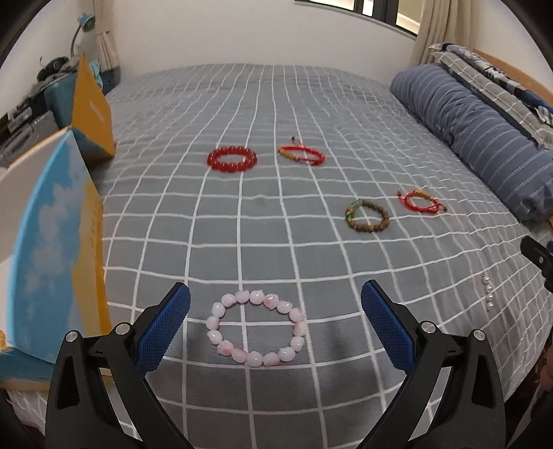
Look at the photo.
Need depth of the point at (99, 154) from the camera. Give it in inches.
The range from the camera to the point at (99, 154) is 10.6 in.
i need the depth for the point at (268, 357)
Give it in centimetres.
The z-distance from the camera to the point at (268, 357) is 13.3 cm.
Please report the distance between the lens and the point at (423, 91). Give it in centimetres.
Relative to the camera, the point at (423, 91) sits at a depth of 56.9 cm.
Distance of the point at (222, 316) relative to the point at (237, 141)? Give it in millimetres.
Measured point to point, the point at (237, 141) and the point at (222, 316) are 304 mm apart.
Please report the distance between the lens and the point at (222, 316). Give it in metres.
The distance between the lens and the point at (222, 316) is 0.158 m.
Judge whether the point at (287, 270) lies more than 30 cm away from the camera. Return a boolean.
False
